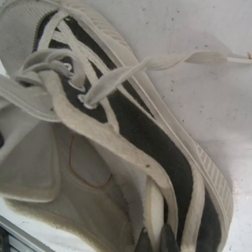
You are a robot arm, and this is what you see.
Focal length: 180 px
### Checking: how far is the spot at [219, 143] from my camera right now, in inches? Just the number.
5.1

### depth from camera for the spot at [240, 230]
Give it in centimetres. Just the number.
13.5

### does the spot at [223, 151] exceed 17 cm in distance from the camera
No.

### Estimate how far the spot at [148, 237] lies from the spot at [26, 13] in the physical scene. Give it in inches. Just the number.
6.7

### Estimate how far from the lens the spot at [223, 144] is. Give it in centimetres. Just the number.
12.7

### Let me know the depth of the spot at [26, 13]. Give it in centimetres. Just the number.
15.5

